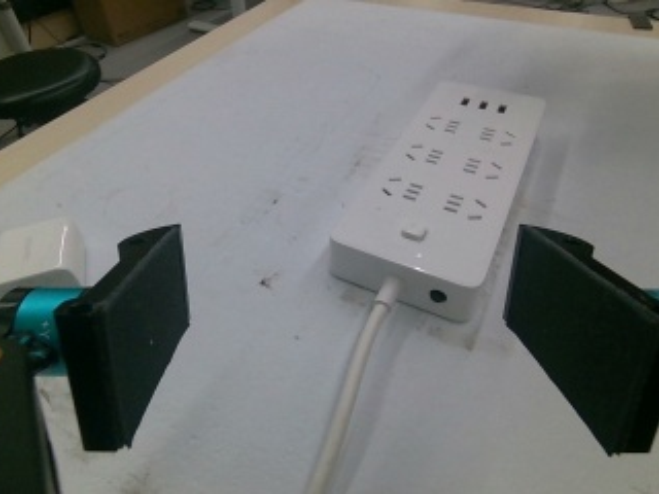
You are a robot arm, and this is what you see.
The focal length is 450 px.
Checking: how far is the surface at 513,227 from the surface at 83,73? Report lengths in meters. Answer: 1.227 meters.
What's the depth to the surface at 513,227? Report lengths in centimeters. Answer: 29.4 centimeters.
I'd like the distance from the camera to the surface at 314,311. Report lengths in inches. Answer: 9.6 inches.
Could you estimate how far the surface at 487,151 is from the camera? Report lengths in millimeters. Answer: 308 millimeters.
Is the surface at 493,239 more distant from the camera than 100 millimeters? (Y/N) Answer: Y.
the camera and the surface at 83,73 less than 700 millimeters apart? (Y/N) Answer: N.
